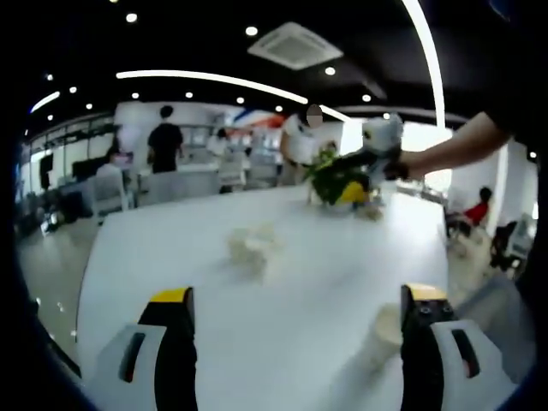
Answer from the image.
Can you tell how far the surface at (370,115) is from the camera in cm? around 486.0 cm
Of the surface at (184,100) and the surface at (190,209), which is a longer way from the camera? the surface at (184,100)
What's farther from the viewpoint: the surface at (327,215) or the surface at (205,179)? the surface at (205,179)
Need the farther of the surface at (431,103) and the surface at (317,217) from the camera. the surface at (431,103)
